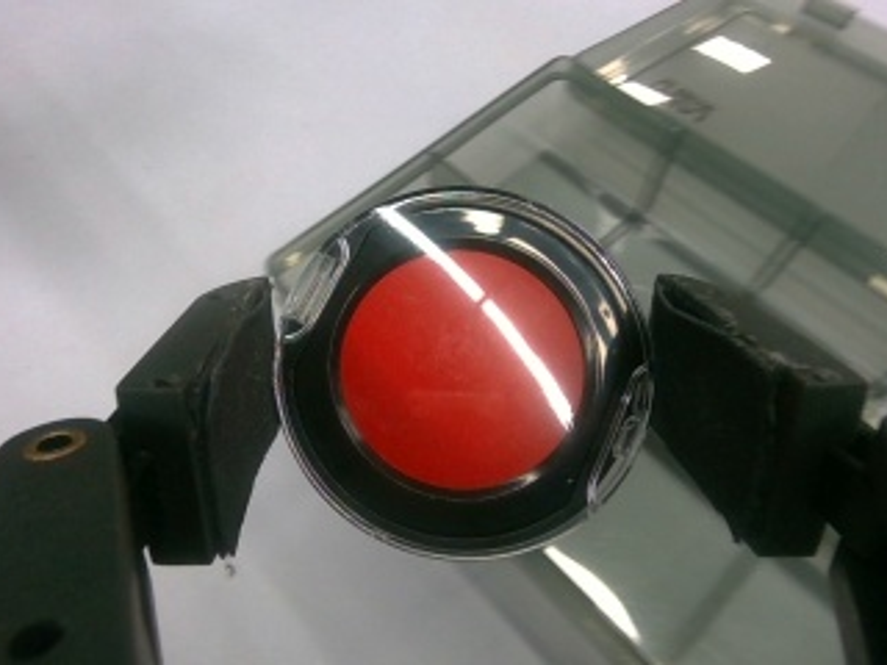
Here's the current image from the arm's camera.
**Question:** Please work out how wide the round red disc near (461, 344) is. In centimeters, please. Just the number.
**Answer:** 3.4

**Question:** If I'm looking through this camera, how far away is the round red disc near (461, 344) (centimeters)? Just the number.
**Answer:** 8.7

